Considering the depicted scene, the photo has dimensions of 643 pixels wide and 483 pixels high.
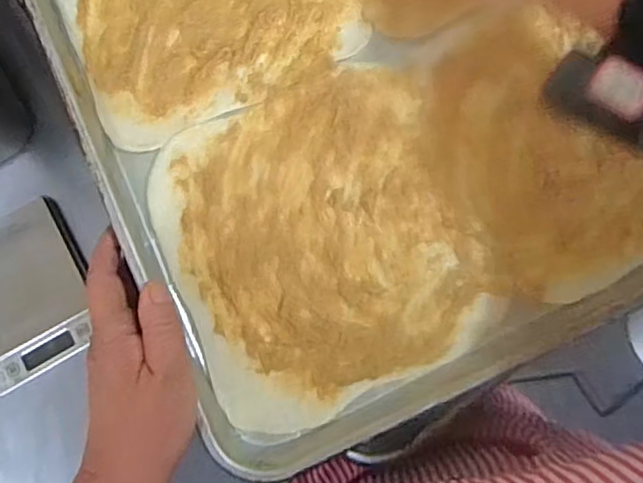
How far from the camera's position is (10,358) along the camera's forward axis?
47.9 cm

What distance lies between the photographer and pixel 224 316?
0.381 meters

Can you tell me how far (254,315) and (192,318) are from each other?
0.124 feet

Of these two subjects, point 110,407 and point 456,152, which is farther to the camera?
point 456,152

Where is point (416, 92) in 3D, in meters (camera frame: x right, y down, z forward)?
(0.062, -0.099, 0.405)

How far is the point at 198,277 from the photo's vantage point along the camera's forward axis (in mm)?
379

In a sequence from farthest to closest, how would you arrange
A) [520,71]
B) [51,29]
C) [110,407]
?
[520,71], [51,29], [110,407]

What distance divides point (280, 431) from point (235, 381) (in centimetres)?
3.9

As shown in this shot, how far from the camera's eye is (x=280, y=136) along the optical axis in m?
0.393

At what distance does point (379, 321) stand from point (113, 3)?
0.270 m

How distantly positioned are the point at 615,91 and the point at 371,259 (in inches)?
6.52

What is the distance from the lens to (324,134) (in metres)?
0.398

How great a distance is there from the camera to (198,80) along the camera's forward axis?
38.8 centimetres

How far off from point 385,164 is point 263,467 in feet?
0.633

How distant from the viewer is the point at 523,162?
409mm

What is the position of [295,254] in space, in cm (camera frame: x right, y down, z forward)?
(-1.7, 0.7, 38.8)

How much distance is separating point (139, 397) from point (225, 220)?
115 millimetres

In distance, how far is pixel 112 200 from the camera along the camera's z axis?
35.5cm

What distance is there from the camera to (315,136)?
397 millimetres

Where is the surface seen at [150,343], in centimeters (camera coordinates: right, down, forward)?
(-9.3, 5.4, 33.6)

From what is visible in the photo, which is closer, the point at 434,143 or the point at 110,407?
the point at 110,407

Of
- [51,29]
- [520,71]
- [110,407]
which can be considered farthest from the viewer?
[520,71]
